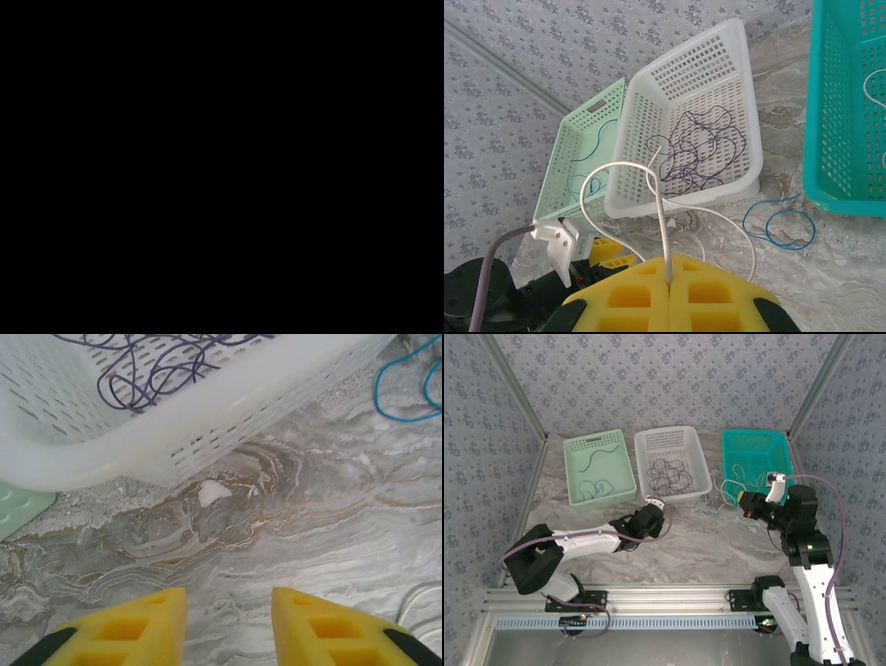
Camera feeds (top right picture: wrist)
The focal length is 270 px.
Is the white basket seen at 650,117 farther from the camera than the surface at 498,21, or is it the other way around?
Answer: The surface at 498,21
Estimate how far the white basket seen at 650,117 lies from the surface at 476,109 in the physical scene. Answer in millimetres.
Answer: 556 mm
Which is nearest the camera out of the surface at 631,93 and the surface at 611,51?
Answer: The surface at 631,93
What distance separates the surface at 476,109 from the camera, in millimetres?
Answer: 779 mm
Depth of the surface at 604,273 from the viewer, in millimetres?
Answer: 333 mm
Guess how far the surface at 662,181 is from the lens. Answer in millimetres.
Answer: 528 mm
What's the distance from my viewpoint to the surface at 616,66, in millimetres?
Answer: 767 mm
